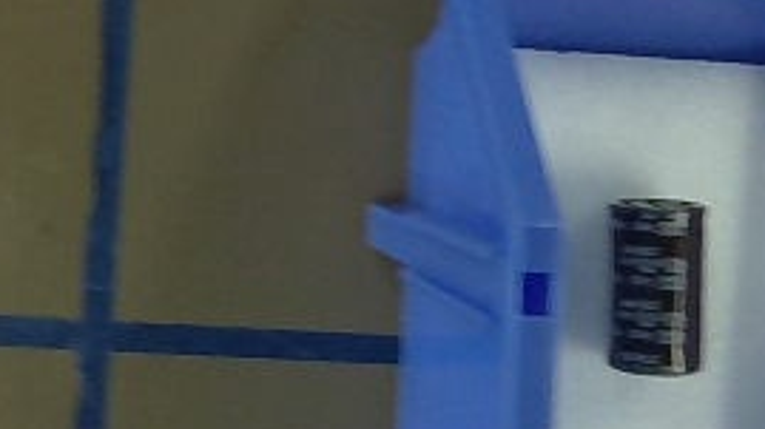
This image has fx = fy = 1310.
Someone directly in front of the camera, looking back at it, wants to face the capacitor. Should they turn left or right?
Left
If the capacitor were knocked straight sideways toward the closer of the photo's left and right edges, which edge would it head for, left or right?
Right
